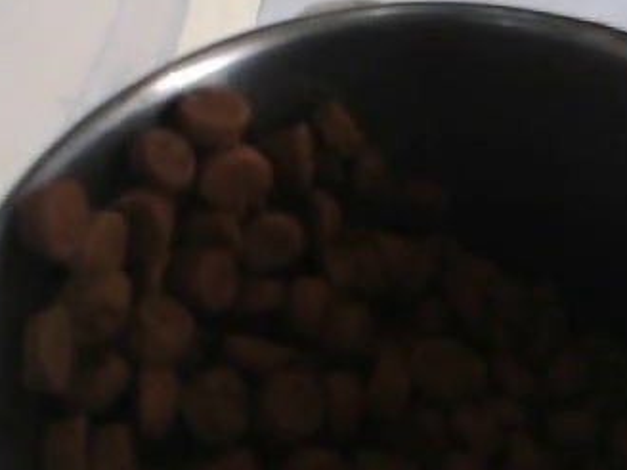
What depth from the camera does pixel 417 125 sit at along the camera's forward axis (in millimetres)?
123

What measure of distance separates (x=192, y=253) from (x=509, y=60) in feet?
0.153

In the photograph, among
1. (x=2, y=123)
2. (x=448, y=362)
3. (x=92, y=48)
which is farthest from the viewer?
(x=92, y=48)

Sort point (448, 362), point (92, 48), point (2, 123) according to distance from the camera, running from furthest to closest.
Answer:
point (92, 48), point (2, 123), point (448, 362)

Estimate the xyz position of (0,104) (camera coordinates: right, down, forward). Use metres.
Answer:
(-0.110, -0.047, 0.345)

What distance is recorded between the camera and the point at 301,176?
12.2 cm

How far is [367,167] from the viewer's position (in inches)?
4.90

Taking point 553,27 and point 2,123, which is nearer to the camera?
point 553,27

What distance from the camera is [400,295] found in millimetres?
110

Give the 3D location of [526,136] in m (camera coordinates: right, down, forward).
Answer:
(0.028, -0.013, 0.120)

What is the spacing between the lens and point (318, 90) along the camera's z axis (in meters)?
0.120

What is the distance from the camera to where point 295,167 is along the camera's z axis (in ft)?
0.397

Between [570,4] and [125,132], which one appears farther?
[570,4]

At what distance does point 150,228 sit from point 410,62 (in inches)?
1.50

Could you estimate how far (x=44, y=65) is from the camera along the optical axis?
0.357m

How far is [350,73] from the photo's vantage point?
0.392 feet

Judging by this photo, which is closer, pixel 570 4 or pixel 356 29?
pixel 356 29

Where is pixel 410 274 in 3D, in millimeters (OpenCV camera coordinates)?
(13, 5, 126)

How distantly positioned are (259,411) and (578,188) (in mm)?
49

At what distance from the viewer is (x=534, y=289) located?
108 mm

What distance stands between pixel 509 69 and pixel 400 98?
15 millimetres
